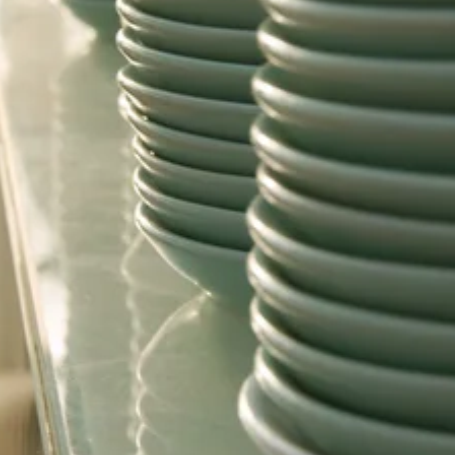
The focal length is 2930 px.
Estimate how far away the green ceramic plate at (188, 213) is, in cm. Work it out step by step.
Opposite edges: (135, 192), (248, 236)
True span: about 4.7 cm
Span in pixels = sqrt((248 - 135)^2 + (236 - 192)^2) = 121 px
Depth = focal length * true span / span in pixels = 2930 * 4.7 / 121 = 113.8 cm
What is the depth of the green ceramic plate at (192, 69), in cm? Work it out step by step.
Opposite edges: (119, 52), (251, 89)
True span: about 5.3 cm
Span in pixels = sqrt((251 - 119)^2 + (89 - 52)^2) = 137 px
Depth = focal length * true span / span in pixels = 2930 * 5.3 / 137 = 113.4 cm
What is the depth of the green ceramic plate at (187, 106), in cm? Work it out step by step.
Opposite edges: (120, 87), (250, 126)
True span: about 5.3 cm
Span in pixels = sqrt((250 - 120)^2 + (126 - 87)^2) = 136 px
Depth = focal length * true span / span in pixels = 2930 * 5.3 / 136 = 114.2 cm
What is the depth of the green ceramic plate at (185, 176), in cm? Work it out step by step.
Opposite edges: (134, 155), (252, 196)
True span: about 4.9 cm
Span in pixels = sqrt((252 - 134)^2 + (196 - 155)^2) = 125 px
Depth = focal length * true span / span in pixels = 2930 * 4.9 / 125 = 114.9 cm
